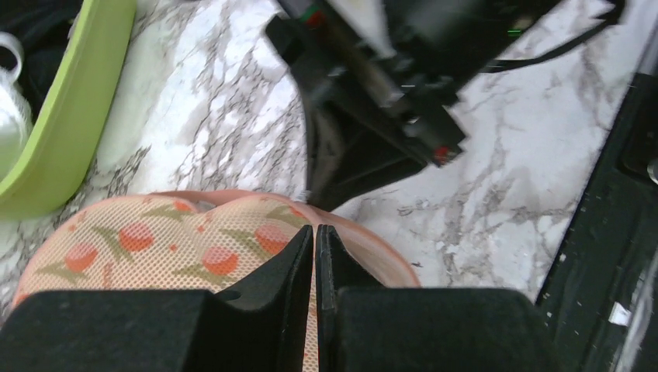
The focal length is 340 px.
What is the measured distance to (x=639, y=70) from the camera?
322 mm

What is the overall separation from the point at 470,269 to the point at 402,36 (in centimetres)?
21.6

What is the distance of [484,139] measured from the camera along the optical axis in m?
0.313

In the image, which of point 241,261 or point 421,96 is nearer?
point 421,96

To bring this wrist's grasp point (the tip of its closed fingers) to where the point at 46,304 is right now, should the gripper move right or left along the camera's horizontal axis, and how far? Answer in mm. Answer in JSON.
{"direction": "left", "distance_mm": 21}

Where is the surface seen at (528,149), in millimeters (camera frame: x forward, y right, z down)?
(306, 180, -38)

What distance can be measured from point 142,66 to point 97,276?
0.248 meters

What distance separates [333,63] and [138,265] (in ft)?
0.687

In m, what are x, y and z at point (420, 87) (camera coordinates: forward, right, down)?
(0.109, 0.029, -0.034)

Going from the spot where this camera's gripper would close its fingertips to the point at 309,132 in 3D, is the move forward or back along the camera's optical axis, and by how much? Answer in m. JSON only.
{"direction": "forward", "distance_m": 0.028}

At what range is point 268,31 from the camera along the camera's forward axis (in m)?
0.134

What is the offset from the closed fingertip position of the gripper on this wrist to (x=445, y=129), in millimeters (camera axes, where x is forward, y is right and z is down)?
(1, 58, -46)

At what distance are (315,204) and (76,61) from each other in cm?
25.6

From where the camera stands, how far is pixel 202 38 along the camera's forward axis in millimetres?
381

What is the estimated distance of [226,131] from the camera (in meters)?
0.339

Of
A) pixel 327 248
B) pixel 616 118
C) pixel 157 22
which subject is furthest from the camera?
pixel 157 22

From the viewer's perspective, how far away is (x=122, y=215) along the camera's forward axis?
0.830 feet

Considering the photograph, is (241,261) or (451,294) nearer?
(451,294)

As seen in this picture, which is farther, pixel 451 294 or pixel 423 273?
pixel 423 273

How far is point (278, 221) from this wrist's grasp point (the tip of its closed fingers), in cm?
7.4

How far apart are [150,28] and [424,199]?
37.0cm

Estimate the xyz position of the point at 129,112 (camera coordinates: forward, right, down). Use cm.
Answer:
(35.6, -21.6, -8.3)

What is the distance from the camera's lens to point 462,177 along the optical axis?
303mm

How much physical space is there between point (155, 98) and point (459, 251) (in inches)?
13.47

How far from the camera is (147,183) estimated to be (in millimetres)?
327

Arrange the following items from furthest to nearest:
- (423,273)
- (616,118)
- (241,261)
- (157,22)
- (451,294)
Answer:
(157,22)
(616,118)
(423,273)
(241,261)
(451,294)

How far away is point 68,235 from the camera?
0.249 meters
